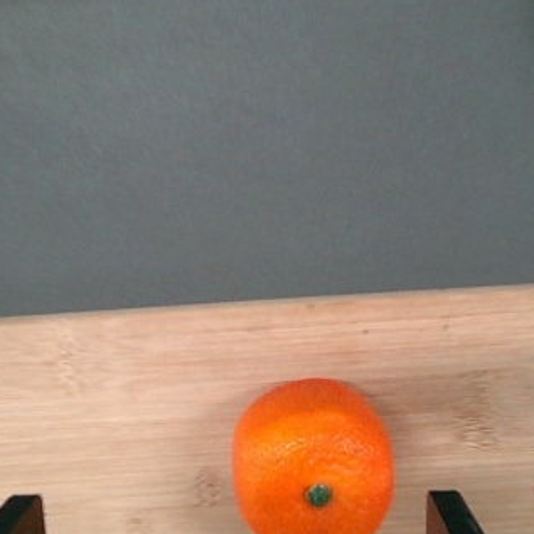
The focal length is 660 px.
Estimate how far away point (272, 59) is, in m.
0.29
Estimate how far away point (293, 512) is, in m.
0.24
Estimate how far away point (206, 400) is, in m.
0.29
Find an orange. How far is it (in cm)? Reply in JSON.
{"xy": [314, 457], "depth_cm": 24.0}
